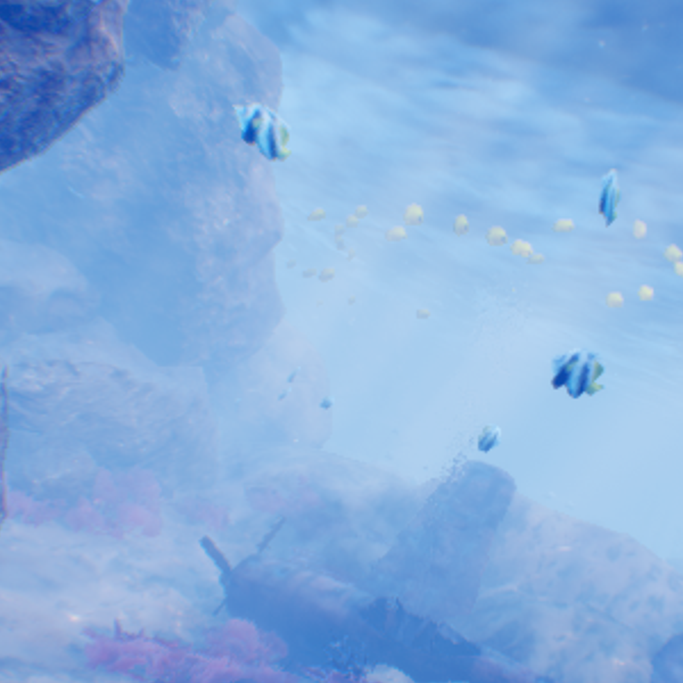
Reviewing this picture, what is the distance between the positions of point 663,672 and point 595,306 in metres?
26.9

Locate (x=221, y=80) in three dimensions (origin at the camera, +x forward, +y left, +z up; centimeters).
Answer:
(1974, 274, 641)

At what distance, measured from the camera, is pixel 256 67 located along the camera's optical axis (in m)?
20.1

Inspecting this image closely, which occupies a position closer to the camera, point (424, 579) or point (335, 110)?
point (424, 579)

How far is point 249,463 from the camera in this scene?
1041 inches

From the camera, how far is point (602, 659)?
11.8 metres

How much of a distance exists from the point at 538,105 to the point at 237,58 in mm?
7656

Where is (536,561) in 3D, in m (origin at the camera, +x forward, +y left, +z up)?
(17.91, -5.09, -5.72)

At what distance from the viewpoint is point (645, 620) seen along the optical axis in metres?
15.5

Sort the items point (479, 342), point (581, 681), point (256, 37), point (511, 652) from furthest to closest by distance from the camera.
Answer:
point (479, 342) → point (256, 37) → point (511, 652) → point (581, 681)

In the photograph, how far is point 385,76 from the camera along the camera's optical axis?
2006cm

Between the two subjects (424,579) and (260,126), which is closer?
(260,126)

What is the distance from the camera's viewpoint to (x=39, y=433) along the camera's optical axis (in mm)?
18966

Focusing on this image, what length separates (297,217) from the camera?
142 ft

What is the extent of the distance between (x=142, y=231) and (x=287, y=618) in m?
11.9

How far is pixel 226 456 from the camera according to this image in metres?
28.6

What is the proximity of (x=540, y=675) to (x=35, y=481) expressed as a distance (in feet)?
38.4

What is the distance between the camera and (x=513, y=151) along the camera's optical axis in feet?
69.9

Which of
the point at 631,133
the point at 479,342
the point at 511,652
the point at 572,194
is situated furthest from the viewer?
the point at 479,342

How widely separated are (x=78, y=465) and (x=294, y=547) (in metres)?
5.30

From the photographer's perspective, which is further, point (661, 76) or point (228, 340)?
point (228, 340)

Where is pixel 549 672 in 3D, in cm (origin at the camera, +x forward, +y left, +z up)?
(1166, -360, -571)

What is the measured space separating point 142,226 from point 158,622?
11206 mm
